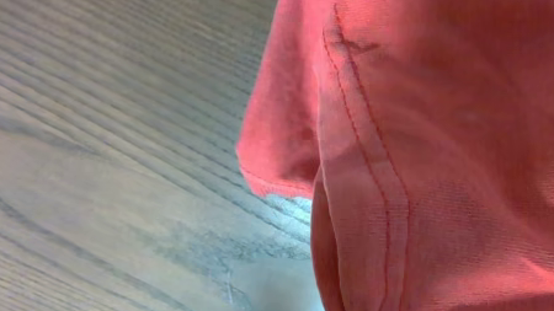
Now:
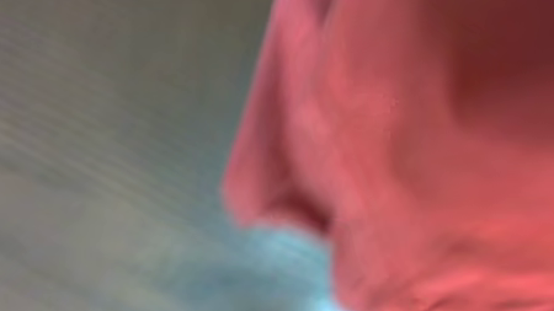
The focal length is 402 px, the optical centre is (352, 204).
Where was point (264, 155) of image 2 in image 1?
[284, 110]
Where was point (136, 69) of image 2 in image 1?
[145, 20]
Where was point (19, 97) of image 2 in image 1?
[25, 56]
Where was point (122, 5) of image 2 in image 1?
out of view
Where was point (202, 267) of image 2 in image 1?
[220, 238]
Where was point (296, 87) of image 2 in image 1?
[319, 33]
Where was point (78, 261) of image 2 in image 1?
[93, 231]
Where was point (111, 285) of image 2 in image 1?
[127, 257]
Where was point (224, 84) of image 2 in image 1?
[240, 33]
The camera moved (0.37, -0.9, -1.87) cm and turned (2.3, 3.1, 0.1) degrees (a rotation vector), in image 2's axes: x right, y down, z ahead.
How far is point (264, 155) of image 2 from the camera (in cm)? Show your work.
In image 1: (284, 110)
Lens distortion: small
With the camera's turn undone = (284, 110) rotated by (-2.3, -3.1, -0.1) degrees = (262, 126)
Shift in y = 126 - 155 = -29 px
Pixels from centre = 126 - 204 = -78 px
Depth = (focal length * move down - pixels from centre * move ahead) / shift = (402 * (-0.9) - (-78) * (-1.87)) / (-29) = (-361.8 - 145.86) / (-29) = -507.66 / (-29) = 17.5 cm
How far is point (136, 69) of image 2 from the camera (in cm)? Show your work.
In image 1: (145, 20)
Lens distortion: small
With the camera's turn undone = (145, 20) rotated by (-2.3, -3.1, -0.1) degrees = (120, 34)
Shift in y = 34 - 69 = -35 px
Pixels from centre = 34 - 204 = -170 px
Depth = (focal length * move down - pixels from centre * move ahead) / shift = (402 * (-0.9) - (-170) * (-1.87)) / (-35) = (-361.8 - 317.9) / (-35) = -679.7 / (-35) = 19.4 cm
